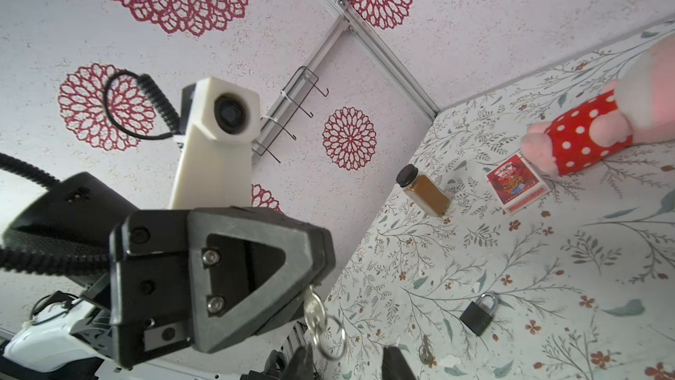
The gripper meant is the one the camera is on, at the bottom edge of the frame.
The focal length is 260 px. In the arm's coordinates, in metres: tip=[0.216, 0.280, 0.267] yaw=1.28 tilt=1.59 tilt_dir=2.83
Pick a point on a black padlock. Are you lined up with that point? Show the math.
Black padlock: pixel (477, 316)
Going straight down, the gripper lands: below the picture
Offset right in the picture ≈ -0.019 m
Offset up in the picture ≈ 0.179 m
Picture right, in the arm's axes = (cos(yaw), sin(yaw)) = (cos(1.28), sin(1.28)) = (0.287, 0.958)
Picture up, in the arm's axes = (-sin(yaw), cos(yaw)) = (-0.958, 0.287)
Move = offset right * picture right + offset up * picture up = -0.019 * (0.287, 0.958) + 0.179 * (-0.958, 0.287) = (-0.177, 0.033) m
Target = tip + move = (0.216, 0.280) + (-0.177, 0.033) = (0.039, 0.313) m
Distance to move = sqrt((-0.177)^2 + 0.033^2) = 0.180 m
Lined up (within 0.02 m)? 0.180 >= 0.02, so no
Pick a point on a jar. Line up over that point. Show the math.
Jar: pixel (425, 193)
Going straight down, the gripper lands: below the picture
Offset right in the picture ≈ 0.025 m
Offset up in the picture ≈ 0.391 m
Picture right, in the arm's axes = (cos(yaw), sin(yaw)) = (cos(1.28), sin(1.28)) = (0.287, 0.958)
Picture up, in the arm's axes = (-sin(yaw), cos(yaw)) = (-0.958, 0.287)
Move = offset right * picture right + offset up * picture up = 0.025 * (0.287, 0.958) + 0.391 * (-0.958, 0.287) = (-0.367, 0.136) m
Target = tip + move = (0.216, 0.280) + (-0.367, 0.136) = (-0.151, 0.416) m
Distance to move = sqrt((-0.367)^2 + 0.136^2) = 0.391 m
Lined up to begin with (within 0.02 m)? 0.391 >= 0.02, so no
